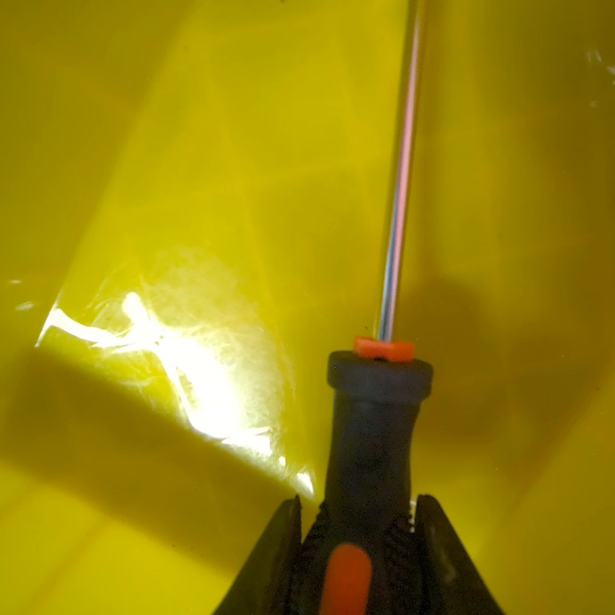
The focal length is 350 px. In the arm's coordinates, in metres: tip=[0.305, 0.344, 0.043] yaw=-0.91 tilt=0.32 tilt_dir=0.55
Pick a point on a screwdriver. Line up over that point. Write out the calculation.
Screwdriver: at (370, 565)
Where the gripper would land: (350, 513)
Error right in the picture: about 0.004 m
Error up in the picture: about 0.006 m, after correcting for the viewing angle (in raw pixels, the point is below the landing spot)
Picture right, in the arm's axes = (cos(yaw), sin(yaw)) = (cos(-0.91), sin(-0.91)) = (0.614, -0.790)
Picture up, in the arm's axes = (-sin(yaw), cos(yaw)) = (0.790, 0.614)
Move = error right * picture right + error up * picture up = 0.004 * (0.614, -0.790) + 0.006 * (0.790, 0.614) = (0.007, 0.001) m
Goal = tip + move = (0.305, 0.344) + (0.007, 0.001) = (0.312, 0.345) m
Distance to move = sqrt(0.007^2 + 0.001^2) = 0.007 m
Lined up to begin with (within 0.02 m)? 0.007 < 0.02, so yes
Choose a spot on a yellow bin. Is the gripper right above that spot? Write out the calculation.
Yellow bin: at (127, 165)
Where the gripper would land: (350, 513)
Error right in the picture: about -0.059 m
Error up in the picture: about 0.087 m
Picture right, in the arm's axes = (cos(yaw), sin(yaw)) = (cos(-0.91), sin(-0.91)) = (0.614, -0.790)
Picture up, in the arm's axes = (-sin(yaw), cos(yaw)) = (0.790, 0.614)
Move = error right * picture right + error up * picture up = -0.059 * (0.614, -0.790) + 0.087 * (0.790, 0.614) = (0.033, 0.100) m
Goal = tip + move = (0.305, 0.344) + (0.033, 0.100) = (0.338, 0.444) m
Distance to move = sqrt(0.033^2 + 0.100^2) = 0.105 m
Lined up (within 0.02 m)? 0.105 >= 0.02, so no
